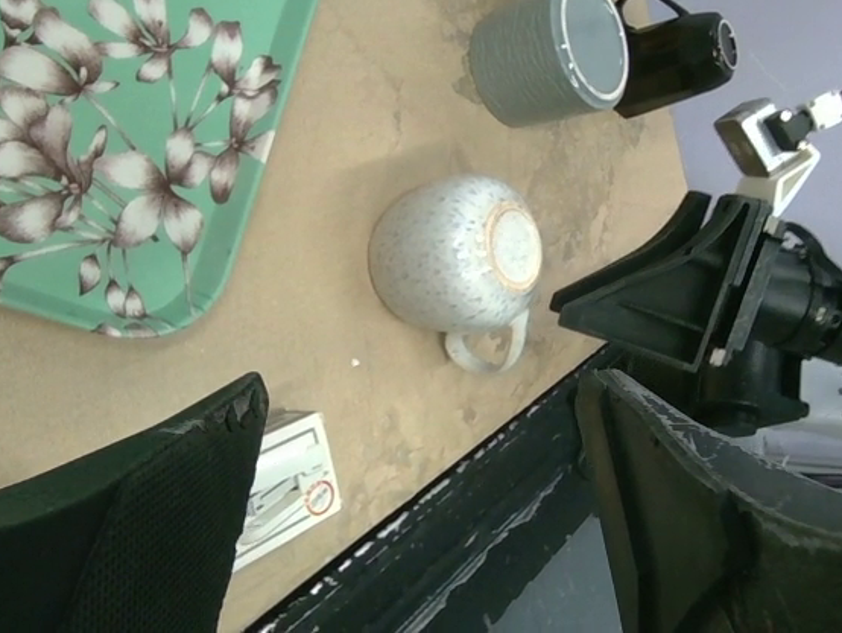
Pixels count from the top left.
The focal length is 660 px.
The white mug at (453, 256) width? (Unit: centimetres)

10.1 cm

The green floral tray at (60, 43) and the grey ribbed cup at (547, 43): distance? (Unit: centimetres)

29.0 cm

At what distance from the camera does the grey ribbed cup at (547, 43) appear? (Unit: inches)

17.6 in

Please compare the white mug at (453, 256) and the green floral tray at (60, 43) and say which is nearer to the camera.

The green floral tray

